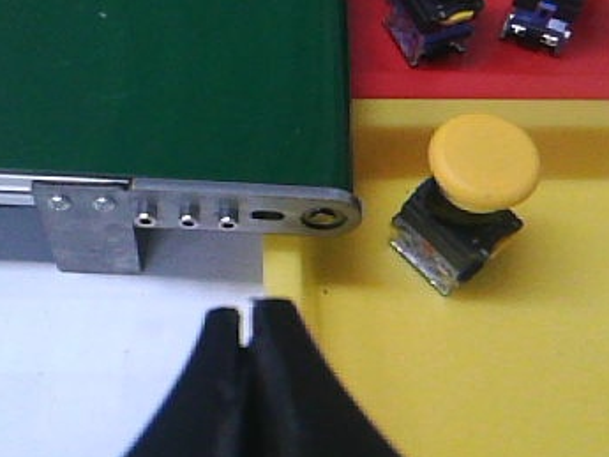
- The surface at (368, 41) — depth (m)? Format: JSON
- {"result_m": 0.418}
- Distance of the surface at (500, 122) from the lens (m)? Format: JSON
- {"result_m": 0.307}
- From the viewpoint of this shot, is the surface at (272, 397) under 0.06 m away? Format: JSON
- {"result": false}
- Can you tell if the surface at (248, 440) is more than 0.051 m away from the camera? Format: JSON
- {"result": true}
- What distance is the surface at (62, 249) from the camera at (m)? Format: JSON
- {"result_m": 0.332}
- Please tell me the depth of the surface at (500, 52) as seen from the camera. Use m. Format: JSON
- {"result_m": 0.421}
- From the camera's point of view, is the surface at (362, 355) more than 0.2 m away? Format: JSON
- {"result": true}
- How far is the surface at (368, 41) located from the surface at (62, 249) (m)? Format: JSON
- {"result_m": 0.180}
